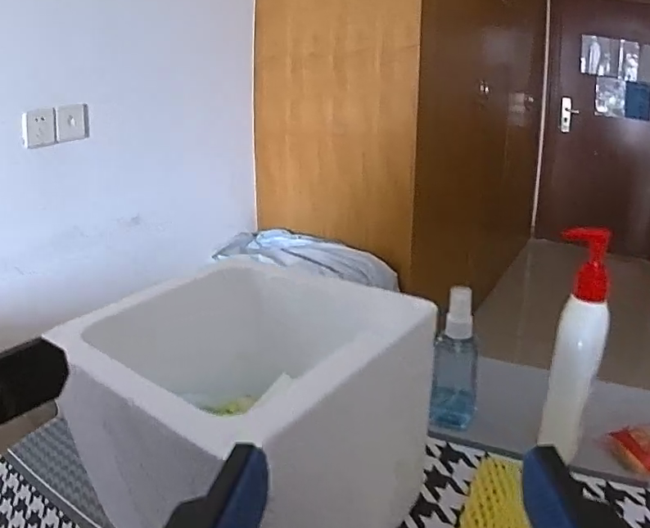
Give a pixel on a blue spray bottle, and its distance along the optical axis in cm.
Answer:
(454, 372), 42.0 cm

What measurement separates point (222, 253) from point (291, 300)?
52.66 inches

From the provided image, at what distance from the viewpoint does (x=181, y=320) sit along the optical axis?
0.34 meters

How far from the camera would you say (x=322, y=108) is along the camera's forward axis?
1.54 m

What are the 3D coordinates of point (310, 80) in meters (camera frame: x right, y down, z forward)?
(-0.058, -0.586, 1.533)

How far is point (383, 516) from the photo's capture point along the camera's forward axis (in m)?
0.29

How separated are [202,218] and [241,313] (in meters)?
1.25

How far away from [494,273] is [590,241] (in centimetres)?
251.0

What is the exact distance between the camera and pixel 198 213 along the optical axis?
1.54m

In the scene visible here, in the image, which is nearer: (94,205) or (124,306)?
(124,306)

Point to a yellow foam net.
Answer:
(494, 522)

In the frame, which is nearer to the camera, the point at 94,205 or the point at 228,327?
the point at 228,327

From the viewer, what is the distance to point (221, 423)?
0.628ft

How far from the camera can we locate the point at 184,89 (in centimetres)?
139.7

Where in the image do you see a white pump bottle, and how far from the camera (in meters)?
(576, 356), 0.328 meters

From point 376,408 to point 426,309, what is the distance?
72mm

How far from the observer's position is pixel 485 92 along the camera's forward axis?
196.3cm

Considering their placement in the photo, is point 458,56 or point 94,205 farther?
point 458,56

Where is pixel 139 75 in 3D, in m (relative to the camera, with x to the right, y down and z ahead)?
(-0.516, -0.520, 1.244)

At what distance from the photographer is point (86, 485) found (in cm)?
36.7
